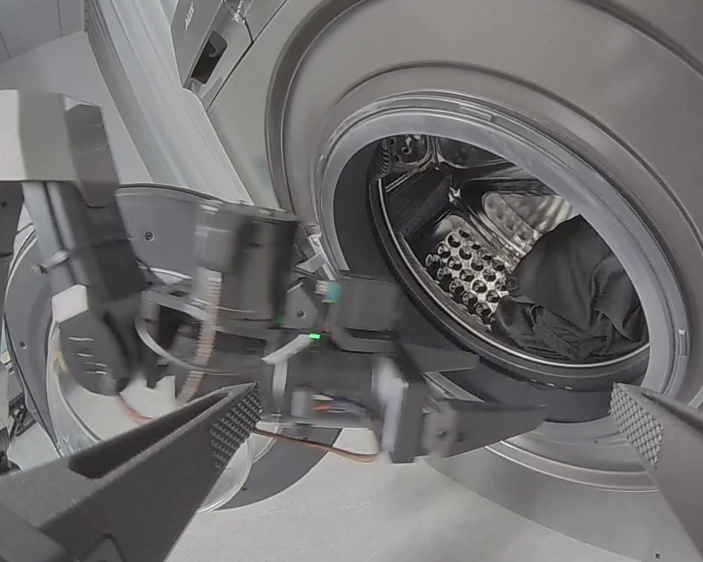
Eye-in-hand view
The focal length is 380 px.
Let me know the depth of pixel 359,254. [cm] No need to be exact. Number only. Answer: 39
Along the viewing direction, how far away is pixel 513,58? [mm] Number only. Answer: 135
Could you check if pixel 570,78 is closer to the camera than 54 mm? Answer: no
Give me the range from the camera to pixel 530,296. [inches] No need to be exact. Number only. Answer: 16
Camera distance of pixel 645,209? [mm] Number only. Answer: 132
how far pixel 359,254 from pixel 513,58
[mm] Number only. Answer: 270
